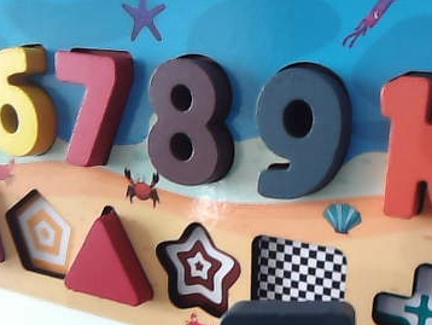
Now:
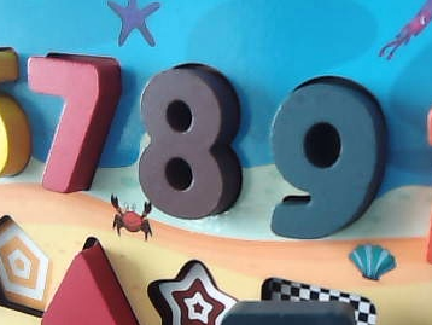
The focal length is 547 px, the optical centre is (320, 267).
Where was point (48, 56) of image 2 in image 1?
[72, 50]
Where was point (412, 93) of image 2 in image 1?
[369, 74]
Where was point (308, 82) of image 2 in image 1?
[286, 67]
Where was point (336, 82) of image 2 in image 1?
[308, 67]
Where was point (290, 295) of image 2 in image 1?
[276, 251]
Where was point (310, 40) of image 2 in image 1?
[288, 33]
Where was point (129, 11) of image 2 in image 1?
[140, 12]
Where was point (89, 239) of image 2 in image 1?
[106, 208]
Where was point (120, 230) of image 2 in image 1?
[132, 198]
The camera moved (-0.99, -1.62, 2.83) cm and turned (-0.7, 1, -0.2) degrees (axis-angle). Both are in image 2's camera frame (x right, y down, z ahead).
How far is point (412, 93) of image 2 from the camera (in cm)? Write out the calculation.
Same point in image 1: (369, 74)
Lens distortion: small
With the camera's turn undone = (369, 74) rotated by (0.7, -1, 0.2) degrees = (360, 67)
Parallax in x = 360 - 412 = -52 px
Pixels from centre = 360 - 320 = 40 px
Depth = (focal length * move right - pixels from centre * move ahead) / parallax = (547 * (-0.99) - 40 * 2.83) / (-52) = (-541.53 - 113.2) / (-52) = -654.73 / (-52) = 12.6 cm
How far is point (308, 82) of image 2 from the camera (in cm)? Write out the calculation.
Same point in image 1: (286, 67)
Lens distortion: small
With the camera's turn undone = (286, 67) rotated by (0.7, -1, 0.2) degrees = (277, 59)
Parallax in x = 277 - 308 = -31 px
Pixels from centre = 277 - 320 = -43 px
Depth = (focal length * move right - pixels from centre * move ahead) / parallax = (547 * (-0.99) - (-43) * 2.83) / (-31) = (-541.53 - (-121.69)) / (-31) = -419.84 / (-31) = 13.5 cm
